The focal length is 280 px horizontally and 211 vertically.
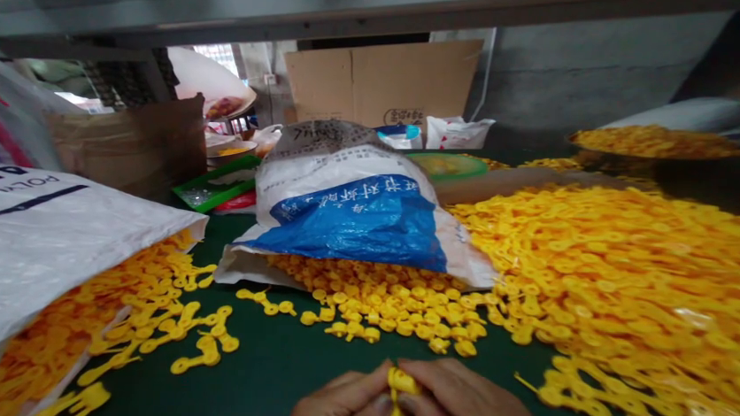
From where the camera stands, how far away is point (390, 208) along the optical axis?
15.20 inches

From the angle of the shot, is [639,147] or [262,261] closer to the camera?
[262,261]

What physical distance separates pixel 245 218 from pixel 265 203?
19.0 centimetres

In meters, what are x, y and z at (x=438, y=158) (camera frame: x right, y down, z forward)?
(0.216, -0.218, 0.965)

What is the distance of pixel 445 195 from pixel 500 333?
0.38m

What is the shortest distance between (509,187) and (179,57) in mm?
2507

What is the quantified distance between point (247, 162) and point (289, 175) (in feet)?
1.06

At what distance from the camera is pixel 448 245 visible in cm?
43.1

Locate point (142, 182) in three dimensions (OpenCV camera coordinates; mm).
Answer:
(-471, -69, 512)

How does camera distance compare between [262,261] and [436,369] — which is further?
[262,261]

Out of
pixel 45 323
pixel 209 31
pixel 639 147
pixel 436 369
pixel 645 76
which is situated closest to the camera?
pixel 436 369

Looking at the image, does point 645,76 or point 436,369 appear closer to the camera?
point 436,369

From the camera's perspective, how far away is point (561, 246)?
0.43 metres

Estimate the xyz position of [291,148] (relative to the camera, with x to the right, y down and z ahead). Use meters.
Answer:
(-0.162, -0.162, 0.552)

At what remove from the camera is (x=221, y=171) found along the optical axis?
0.70m

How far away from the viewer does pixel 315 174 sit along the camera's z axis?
0.46 metres

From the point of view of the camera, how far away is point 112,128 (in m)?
0.39

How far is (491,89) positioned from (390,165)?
2.15 m

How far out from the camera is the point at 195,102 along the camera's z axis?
611mm

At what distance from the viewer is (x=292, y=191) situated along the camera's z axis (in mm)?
451

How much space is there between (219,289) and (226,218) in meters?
0.26

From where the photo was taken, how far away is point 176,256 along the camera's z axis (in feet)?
1.45

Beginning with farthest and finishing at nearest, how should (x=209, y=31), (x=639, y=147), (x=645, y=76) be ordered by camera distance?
(x=645, y=76)
(x=639, y=147)
(x=209, y=31)
